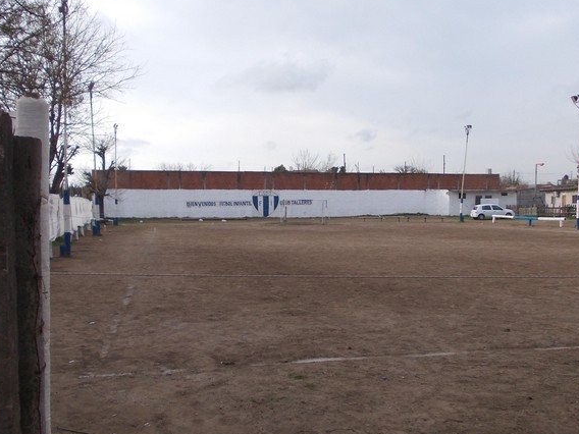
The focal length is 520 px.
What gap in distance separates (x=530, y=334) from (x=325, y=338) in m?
2.54

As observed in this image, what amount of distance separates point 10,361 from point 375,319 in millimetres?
5749

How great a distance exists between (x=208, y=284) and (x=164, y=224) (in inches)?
1295

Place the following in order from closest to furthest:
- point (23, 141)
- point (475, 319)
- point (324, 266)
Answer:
point (23, 141) < point (475, 319) < point (324, 266)

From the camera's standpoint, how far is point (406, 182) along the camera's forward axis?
70037mm

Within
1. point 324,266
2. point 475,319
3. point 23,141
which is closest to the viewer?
point 23,141

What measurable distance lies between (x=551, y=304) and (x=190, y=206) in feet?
154

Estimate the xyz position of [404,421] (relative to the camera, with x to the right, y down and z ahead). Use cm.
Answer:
(85, 151, 379)

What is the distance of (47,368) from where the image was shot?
2151 millimetres

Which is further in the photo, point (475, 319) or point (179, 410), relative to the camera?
point (475, 319)

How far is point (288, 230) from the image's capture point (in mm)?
31251

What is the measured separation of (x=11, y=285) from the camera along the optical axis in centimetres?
195

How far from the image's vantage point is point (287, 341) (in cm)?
593

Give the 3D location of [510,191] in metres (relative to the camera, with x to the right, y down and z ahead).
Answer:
(25.98, -3.02, 61.78)

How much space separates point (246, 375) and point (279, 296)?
4.03m

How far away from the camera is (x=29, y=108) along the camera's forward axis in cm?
219

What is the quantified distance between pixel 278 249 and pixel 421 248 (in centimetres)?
519

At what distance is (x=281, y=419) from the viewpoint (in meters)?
3.80

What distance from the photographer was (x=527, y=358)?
212 inches

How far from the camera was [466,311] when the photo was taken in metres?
7.74

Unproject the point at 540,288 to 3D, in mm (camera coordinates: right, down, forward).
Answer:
(4758, 1368, 9892)

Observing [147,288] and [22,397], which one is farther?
[147,288]

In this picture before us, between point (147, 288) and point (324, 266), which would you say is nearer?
point (147, 288)
